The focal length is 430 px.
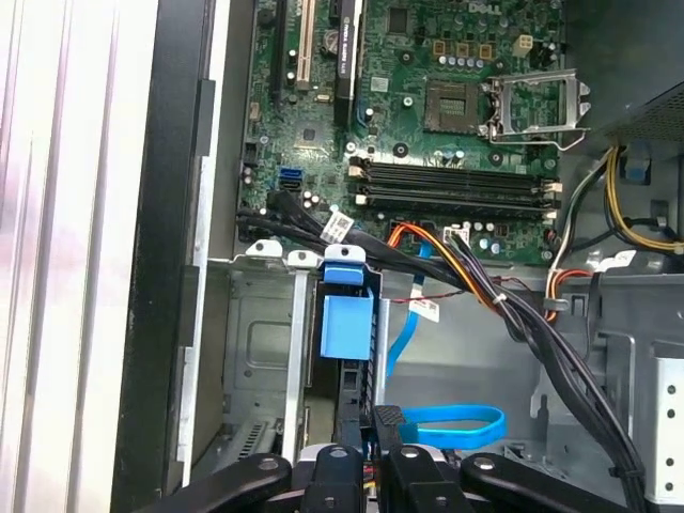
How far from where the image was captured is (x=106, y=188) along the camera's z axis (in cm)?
33.6

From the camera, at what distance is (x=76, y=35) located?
343mm

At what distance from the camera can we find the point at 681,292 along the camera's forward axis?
0.678 feet

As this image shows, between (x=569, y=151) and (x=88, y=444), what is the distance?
0.44 metres

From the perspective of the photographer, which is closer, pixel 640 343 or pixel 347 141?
pixel 640 343

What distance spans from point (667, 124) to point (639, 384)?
0.17 m

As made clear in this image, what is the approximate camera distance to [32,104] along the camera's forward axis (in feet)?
1.11

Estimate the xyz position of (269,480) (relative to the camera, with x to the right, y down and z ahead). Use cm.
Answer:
(-1.7, 5.2, 10.1)

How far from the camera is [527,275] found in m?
0.34

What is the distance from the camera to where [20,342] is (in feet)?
1.07

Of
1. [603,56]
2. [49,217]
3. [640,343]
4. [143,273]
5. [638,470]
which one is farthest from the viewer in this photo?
[49,217]

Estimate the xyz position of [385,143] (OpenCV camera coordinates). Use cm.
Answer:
(3.5, -9.2, 32.7)

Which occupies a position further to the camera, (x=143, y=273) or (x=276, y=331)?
(x=276, y=331)

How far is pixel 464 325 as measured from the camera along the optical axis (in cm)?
34.2

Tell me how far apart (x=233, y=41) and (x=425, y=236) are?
0.18 m

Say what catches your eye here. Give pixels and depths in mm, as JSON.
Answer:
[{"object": "cage", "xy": [258, 354], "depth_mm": 329}]

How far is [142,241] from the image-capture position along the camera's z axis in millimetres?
161

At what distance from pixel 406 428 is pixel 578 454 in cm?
21.0
